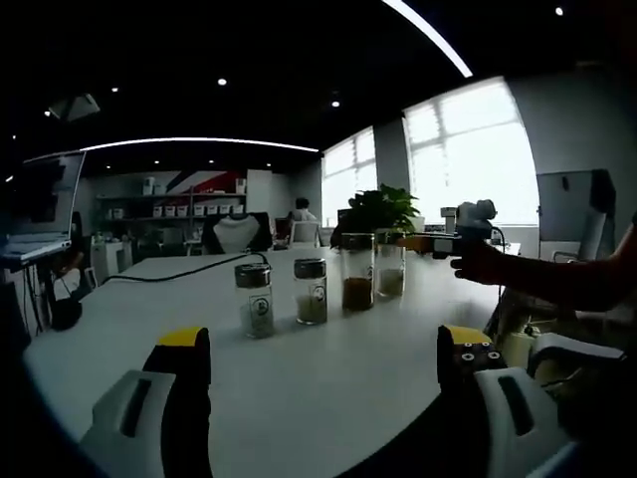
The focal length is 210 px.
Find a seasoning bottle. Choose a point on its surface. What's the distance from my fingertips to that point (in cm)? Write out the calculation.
Where the fingertips would meet: pixel (321, 318), depth ≈ 12.4 cm
Seasoning bottle: pixel (311, 281), depth ≈ 26.8 cm
Forward = object depth − fingertip depth = 26.8 − 12.4 = 14.4 cm
Right of the fingertips ≈ -1.6 cm
Down from the fingertips ≈ 0.6 cm
Straight-line distance = √(forward² + right² + down²) = √(14.4² + (-1.6)² + 0.6²) = 14.5 cm
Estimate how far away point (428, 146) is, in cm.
237.0
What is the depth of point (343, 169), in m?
3.958
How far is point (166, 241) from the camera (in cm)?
345.8
